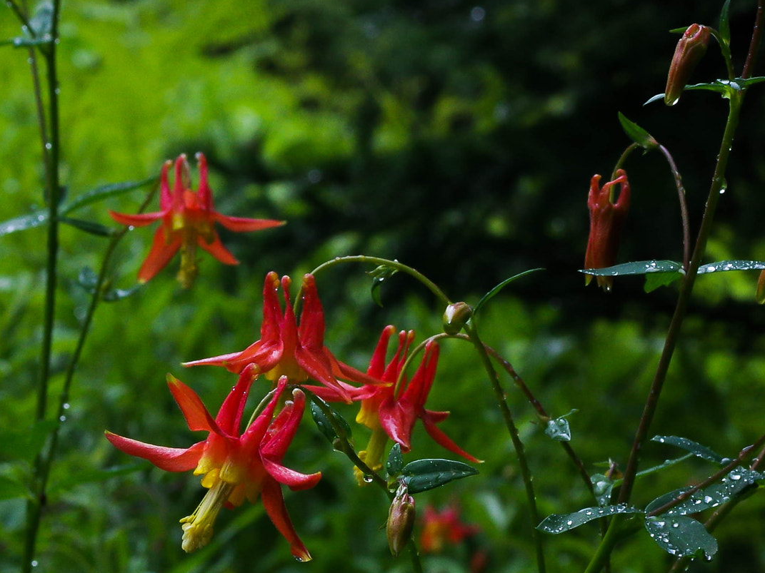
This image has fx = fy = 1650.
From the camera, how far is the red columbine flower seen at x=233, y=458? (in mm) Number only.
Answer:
333
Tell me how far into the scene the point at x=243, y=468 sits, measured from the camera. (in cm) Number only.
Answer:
33.4
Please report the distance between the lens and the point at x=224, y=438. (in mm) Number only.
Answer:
333
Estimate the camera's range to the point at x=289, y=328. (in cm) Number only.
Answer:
35.7
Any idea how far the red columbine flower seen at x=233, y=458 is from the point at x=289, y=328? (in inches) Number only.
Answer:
1.4
